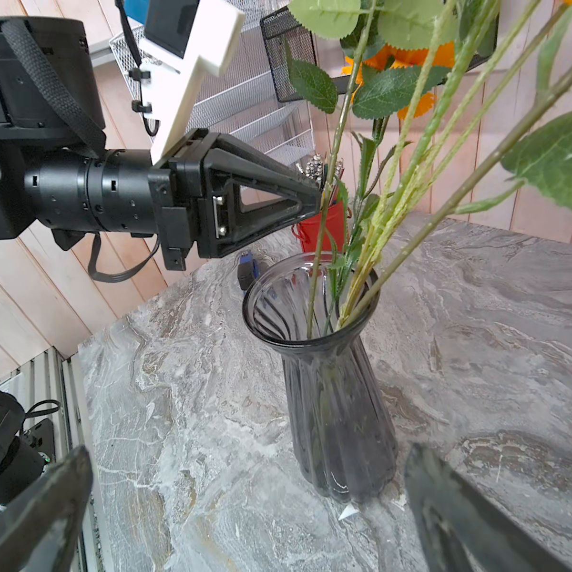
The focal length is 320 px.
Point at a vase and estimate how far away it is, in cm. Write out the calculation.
Location: (343, 439)
Edge pixels: (291, 257), (380, 491)
Span in pixels = sqrt((380 - 291)^2 + (491 - 257)^2) = 250 px
Real span ≈ 23.1 cm
Depth = focal length * real span / span in pixels = 320 * 23.1 / 250 = 29.6 cm
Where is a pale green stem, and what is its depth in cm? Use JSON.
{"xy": [366, 30], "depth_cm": 19.6}
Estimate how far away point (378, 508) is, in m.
0.303
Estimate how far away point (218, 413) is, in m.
0.440
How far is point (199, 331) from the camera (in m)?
0.589
